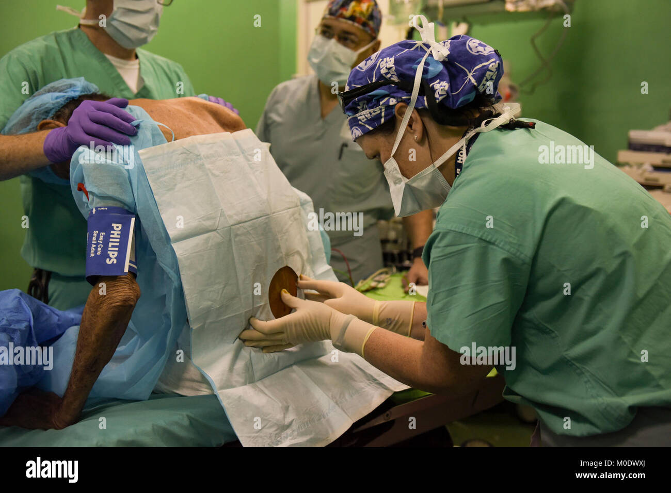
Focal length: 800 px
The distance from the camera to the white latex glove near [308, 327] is 4 ft.
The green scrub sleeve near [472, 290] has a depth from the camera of 4 ft.
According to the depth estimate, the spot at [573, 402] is 4 ft from the camera.
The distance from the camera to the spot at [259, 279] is 4 ft.
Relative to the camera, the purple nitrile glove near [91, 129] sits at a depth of 4 ft.
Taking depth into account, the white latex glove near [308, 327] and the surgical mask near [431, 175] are 1 ft apart.
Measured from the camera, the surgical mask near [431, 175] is 4 ft away.
